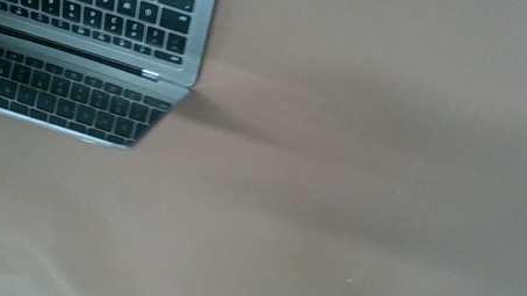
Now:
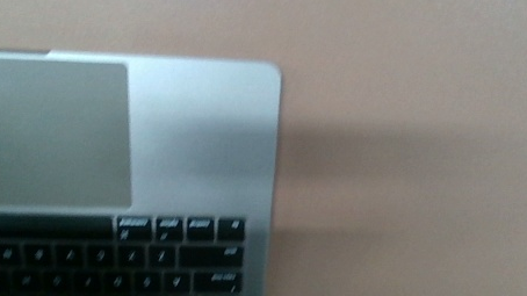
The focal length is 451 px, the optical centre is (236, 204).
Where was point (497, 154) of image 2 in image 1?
out of view
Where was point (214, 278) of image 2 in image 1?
out of view
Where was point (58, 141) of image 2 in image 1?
out of view
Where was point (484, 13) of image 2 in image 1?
out of view
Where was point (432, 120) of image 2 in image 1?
out of view
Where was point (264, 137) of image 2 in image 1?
out of view
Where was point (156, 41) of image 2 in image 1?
out of view
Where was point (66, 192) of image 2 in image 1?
out of view
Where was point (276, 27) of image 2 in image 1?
out of view
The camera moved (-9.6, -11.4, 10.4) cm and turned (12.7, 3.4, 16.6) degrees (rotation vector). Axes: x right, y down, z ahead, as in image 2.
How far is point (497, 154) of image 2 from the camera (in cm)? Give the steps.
Match in image 1: out of view, so can't triangulate
Depth ≈ 28.4 cm
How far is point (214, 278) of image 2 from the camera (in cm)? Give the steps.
Match in image 1: out of view, so can't triangulate
Depth ≈ 29.1 cm
